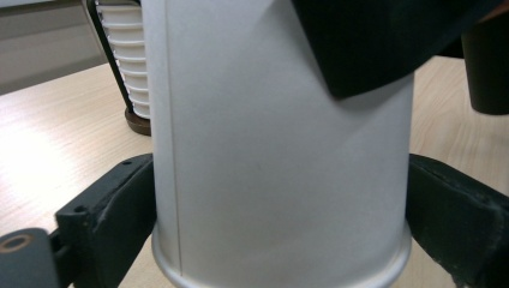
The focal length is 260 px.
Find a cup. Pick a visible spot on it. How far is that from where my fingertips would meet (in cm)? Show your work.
Where the fingertips would meet: at (276, 161), depth ≈ 11.4 cm
Cup: at (270, 149), depth ≈ 5.5 cm
Forward = object depth − fingertip depth = 5.5 − 11.4 = -5.9 cm
Right of the fingertips ≈ -0.6 cm
Down from the fingertips ≈ -0.6 cm
Straight-line distance = √(forward² + right² + down²) = √((-5.9)² + (-0.6)² + (-0.6)²) = 6.0 cm
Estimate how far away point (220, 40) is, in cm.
5.1
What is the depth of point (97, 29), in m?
0.238
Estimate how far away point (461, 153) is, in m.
0.219
